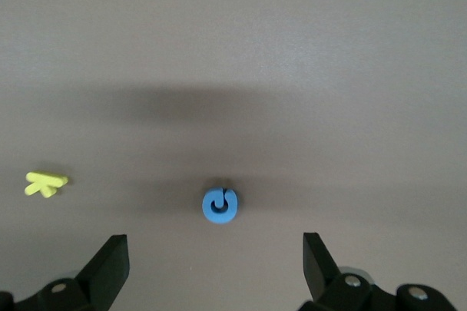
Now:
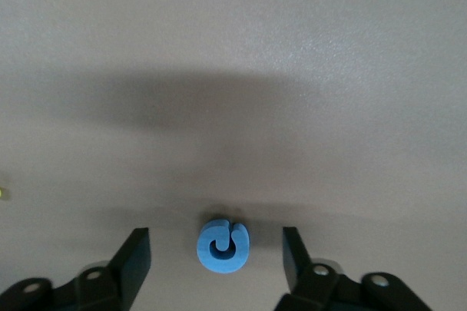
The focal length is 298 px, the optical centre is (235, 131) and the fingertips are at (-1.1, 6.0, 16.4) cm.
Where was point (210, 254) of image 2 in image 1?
[211, 210]
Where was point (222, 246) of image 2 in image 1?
[219, 204]
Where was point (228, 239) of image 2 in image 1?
[223, 199]
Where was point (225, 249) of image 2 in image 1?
[221, 206]
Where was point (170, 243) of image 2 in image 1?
[182, 202]
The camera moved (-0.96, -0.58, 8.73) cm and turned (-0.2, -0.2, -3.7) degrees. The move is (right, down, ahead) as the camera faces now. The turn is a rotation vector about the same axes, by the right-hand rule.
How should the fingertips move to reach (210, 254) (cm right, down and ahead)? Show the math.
In image 1: (211, 210)
Lens distortion: small
Corrected for the turn = (211, 210) rotated by (0.2, 0.2, 3.7) degrees = (207, 207)
Parallax in y = 207 - 254 = -47 px
Pixels from centre = 207 - 131 = 76 px
Depth = (focal length * move down - pixels from centre * move ahead) / parallax = (298 * (-0.58) - 76 * 8.73) / (-47) = (-172.84 - 663.48) / (-47) = -836.32 / (-47) = 17.8 cm
Right of the camera = (x - centre x) * depth / focal length = (210 - 235) * 17.8 / 298 = -1.5 cm
Down from the camera = (y - centre y) * depth / focal length = (254 - 131) * 17.8 / 298 = 7.3 cm
From the fingertips = (right, down, depth) - fingertips = (-1.5, 7.3, 17.8) - (-1.1, 6.0, 16.4) = (-0.4, 1.3, 1.4) cm
Between the fingers? maybe
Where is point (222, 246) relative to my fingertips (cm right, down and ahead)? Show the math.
In image 1: (219, 204)
Lens distortion: small
Corrected for the turn = (219, 204) rotated by (0.2, 0.2, 3.7) degrees = (215, 202)
Parallax in y = 202 - 246 = -44 px
Pixels from centre = 202 - 131 = 71 px
Depth = (focal length * move down - pixels from centre * move ahead) / parallax = (298 * (-0.58) - 71 * 8.73) / (-44) = (-172.84 - 619.83) / (-44) = -792.67 / (-44) = 18.0 cm
Right of the camera = (x - centre x) * depth / focal length = (222 - 235) * 18.0 / 298 = -0.8 cm
Down from the camera = (y - centre y) * depth / focal length = (246 - 131) * 18.0 / 298 = 6.9 cm
From the fingertips = (right, down, depth) - fingertips = (-0.8, 6.9, 18.0) - (-1.1, 6.0, 16.4) = (0.3, 0.9, 1.6) cm
Between the fingers? maybe
